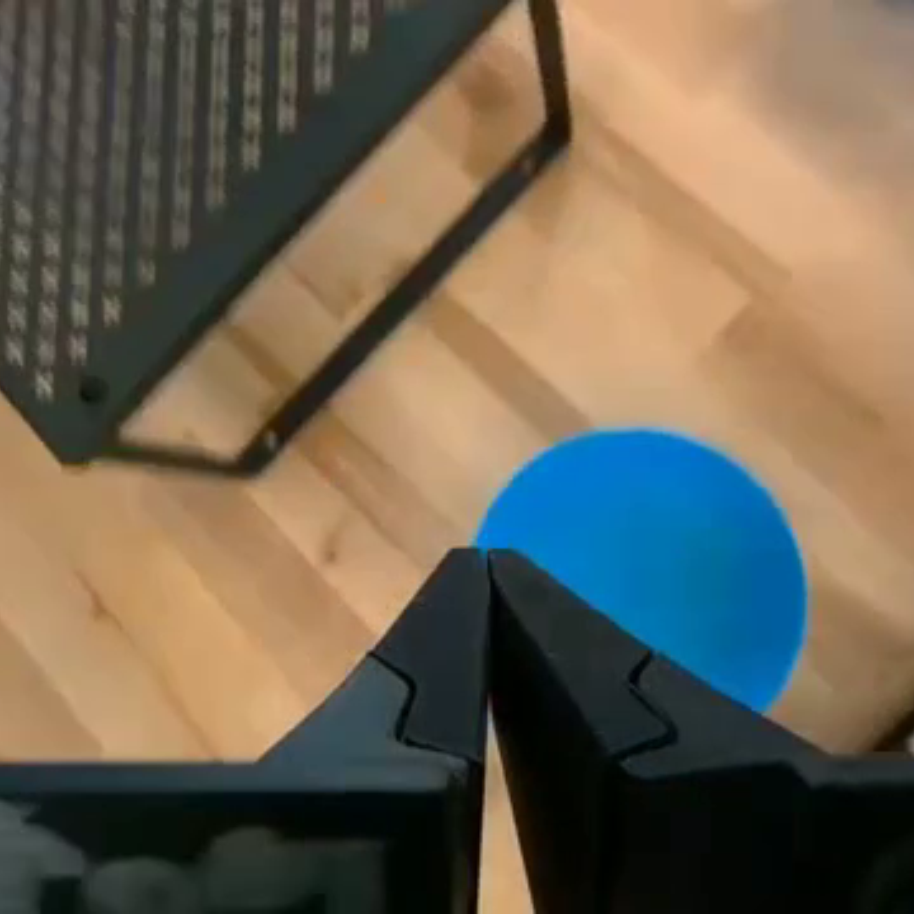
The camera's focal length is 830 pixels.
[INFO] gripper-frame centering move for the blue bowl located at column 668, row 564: right 0.089 metres, then down 0.104 metres
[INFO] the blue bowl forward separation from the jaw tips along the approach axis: 0.204 metres
